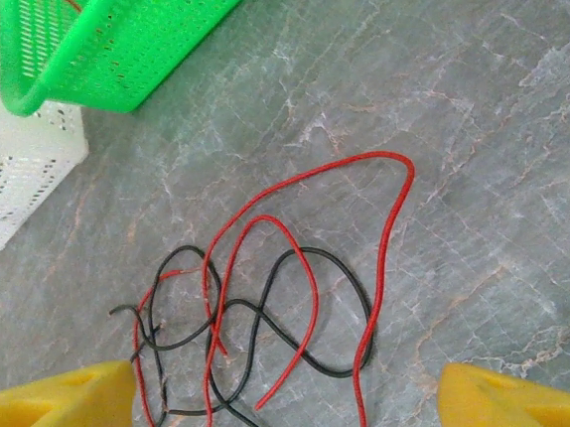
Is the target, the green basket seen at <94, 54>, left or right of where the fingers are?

left

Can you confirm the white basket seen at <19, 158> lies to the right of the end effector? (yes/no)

no

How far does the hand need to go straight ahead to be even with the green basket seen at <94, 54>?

0.248 m

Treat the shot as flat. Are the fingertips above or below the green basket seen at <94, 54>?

below

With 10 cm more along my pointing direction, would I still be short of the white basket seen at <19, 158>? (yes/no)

yes

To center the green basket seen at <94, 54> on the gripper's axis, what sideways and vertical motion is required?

left: 0.144 m and up: 0.068 m

